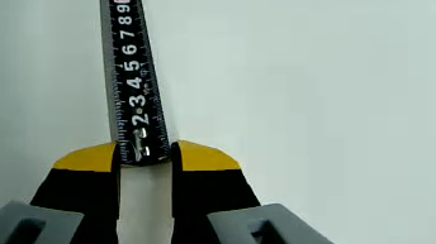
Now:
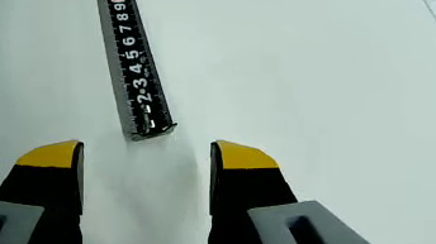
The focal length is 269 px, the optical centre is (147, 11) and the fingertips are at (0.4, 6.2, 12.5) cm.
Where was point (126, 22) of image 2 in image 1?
[128, 26]
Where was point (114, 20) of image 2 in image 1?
[115, 24]
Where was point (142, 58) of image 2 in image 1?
[143, 71]
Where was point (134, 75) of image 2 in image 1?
[132, 90]
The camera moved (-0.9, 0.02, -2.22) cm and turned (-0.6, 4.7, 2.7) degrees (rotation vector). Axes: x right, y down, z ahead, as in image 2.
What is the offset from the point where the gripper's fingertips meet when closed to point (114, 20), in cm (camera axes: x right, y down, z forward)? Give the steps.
Match in image 1: (115, 24)
Lens distortion: small
Without the rotation = (115, 24) rotated by (0.6, -4.7, -2.7) degrees = (93, 23)
Parallax in x = 93 − 114 = -21 px
Pixels from centre = 93 − 147 = -54 px
Depth = (focal length × move right − pixels from centre × move ahead) ÷ parallax = (269 × (-0.9) − (-54) × (-2.22)) ÷ (-21) = (-242.1 − 119.88) ÷ (-21) = -361.98 ÷ (-21) = 17.2 cm
Right of the camera = (x − centre x) × depth ÷ focal length = (114 − 147) × 17.2 ÷ 269 = -2.1 cm
Down from the camera = (y − centre y) × depth ÷ focal length = (20 − 11) × 17.2 ÷ 269 = 0.6 cm
From the fingertips = (right, down, depth) − fingertips = (-2.1, 0.6, 17.2) − (0.4, 6.2, 12.5) = (-2.5, -5.6, 4.7) cm
Between the fingers? no
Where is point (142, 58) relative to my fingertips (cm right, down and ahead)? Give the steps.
Match in image 1: (143, 71)
Lens distortion: small
Without the rotation = (143, 71) rotated by (0.6, -4.7, -2.7) degrees = (124, 69)
Parallax in x = 124 − 142 = -18 px
Pixels from centre = 124 − 147 = -23 px
Depth = (focal length × move right − pixels from centre × move ahead) ÷ parallax = (269 × (-0.9) − (-23) × (-2.22)) ÷ (-18) = (-242.1 − 51.06) ÷ (-18) = -293.16 ÷ (-18) = 16.3 cm
Right of the camera = (x − centre x) × depth ÷ focal length = (142 − 147) × 16.3 ÷ 269 = -0.3 cm
Down from the camera = (y − centre y) × depth ÷ focal length = (58 − 11) × 16.3 ÷ 269 = 2.8 cm
From the fingertips = (right, down, depth) − fingertips = (-0.3, 2.8, 16.3) − (0.4, 6.2, 12.5) = (-0.7, -3.4, 3.8) cm
Between the fingers? no
